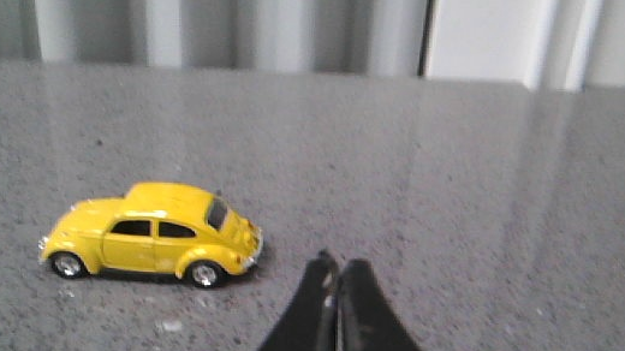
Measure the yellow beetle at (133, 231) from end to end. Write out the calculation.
Real span ≈ 10.6 cm
Opposite edges: (55, 226), (262, 240)
Apparent span = sqrt((262 - 55)^2 + (240 - 226)^2) = 207 px
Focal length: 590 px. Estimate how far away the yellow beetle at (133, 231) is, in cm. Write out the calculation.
Depth = focal length * real span / apparent span = 590 * 10.6 / 207 = 30.2 cm
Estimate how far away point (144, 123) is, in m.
0.497
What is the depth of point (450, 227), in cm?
37.7
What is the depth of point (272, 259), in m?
0.332
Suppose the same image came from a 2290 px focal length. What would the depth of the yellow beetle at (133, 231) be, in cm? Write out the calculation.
Depth = focal length * real span / apparent span = 2290 * 10.6 / 207 = 117.3 cm
